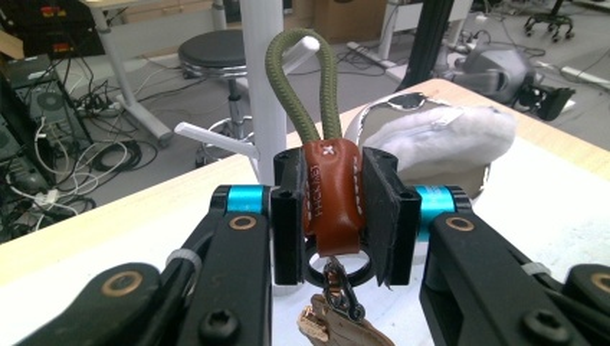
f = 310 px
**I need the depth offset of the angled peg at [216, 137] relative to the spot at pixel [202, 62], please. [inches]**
-29.6

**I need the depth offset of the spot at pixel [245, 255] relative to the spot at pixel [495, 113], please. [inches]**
-6.2

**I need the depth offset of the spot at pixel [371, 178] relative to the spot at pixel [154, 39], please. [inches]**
-57.0

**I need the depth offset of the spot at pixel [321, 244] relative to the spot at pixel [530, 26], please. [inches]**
-112.9

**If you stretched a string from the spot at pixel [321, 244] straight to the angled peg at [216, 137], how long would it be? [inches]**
4.1

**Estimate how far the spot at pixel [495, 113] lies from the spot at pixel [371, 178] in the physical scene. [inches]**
7.0

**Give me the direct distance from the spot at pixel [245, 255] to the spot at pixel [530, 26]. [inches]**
153.3

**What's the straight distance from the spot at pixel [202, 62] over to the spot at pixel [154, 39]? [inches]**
32.7

